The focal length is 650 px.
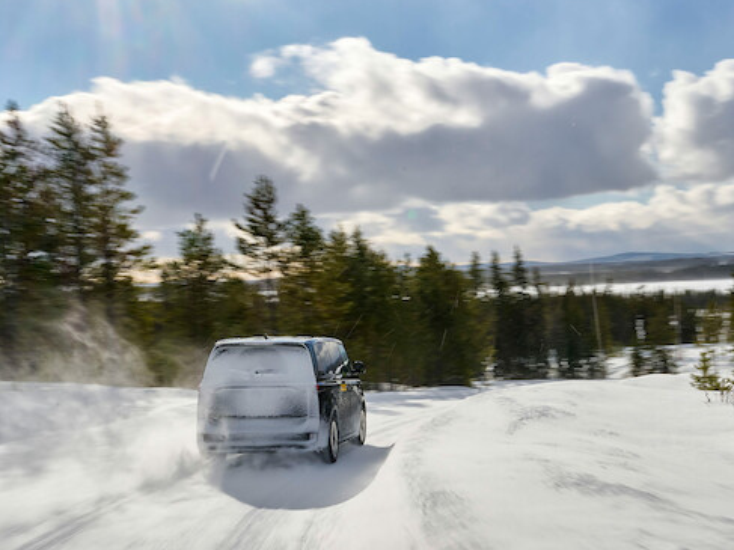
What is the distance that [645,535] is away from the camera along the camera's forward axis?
14.6 feet

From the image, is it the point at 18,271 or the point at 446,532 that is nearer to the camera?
the point at 446,532

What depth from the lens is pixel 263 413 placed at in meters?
9.29

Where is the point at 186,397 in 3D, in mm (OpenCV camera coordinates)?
(-5787, 3965, 21519)

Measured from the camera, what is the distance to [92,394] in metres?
19.6

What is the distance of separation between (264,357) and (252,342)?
0.91 ft

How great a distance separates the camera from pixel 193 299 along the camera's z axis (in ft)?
164

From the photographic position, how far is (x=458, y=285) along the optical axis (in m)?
67.0

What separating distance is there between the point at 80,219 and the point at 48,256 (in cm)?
845

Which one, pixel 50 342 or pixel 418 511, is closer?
pixel 418 511

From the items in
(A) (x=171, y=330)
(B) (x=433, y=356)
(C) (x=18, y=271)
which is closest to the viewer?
(C) (x=18, y=271)

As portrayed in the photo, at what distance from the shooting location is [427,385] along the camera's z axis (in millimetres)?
65863

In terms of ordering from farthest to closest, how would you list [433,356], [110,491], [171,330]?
[433,356] > [171,330] > [110,491]

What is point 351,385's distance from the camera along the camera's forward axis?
38.1 ft

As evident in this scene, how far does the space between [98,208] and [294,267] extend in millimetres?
16445

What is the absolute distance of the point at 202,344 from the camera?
49.0 metres

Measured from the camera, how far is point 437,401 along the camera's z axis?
26.6 metres

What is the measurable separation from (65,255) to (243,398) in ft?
96.0

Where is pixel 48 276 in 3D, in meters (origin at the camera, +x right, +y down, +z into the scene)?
(-13.00, 0.09, 28.10)

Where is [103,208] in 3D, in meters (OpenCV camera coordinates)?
(-14.80, -3.72, 38.39)

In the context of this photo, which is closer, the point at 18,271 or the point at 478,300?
the point at 18,271

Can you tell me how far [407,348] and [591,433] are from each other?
45400 millimetres

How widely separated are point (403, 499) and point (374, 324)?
165 feet
